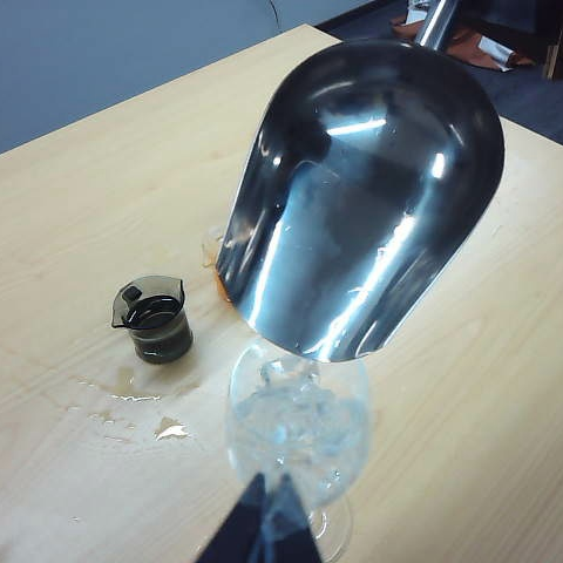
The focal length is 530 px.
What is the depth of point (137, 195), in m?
0.64
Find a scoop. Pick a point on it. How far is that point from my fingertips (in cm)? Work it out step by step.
Where the fingertips would meet: pixel (269, 496), depth ≈ 9.5 cm
Scoop: pixel (310, 263), depth ≈ 25.3 cm
Forward = object depth - fingertip depth = 25.3 - 9.5 = 15.8 cm
Right of the fingertips ≈ 0.4 cm
Down from the fingertips ≈ -4.7 cm
Total distance = sqrt(forward^2 + right^2 + down^2) = sqrt(15.8^2 + 0.4^2 + (-4.7)^2) = 16.5 cm
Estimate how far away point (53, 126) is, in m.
1.86
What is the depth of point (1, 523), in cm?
39.6
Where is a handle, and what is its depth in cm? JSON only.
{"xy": [433, 35], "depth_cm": 28.9}
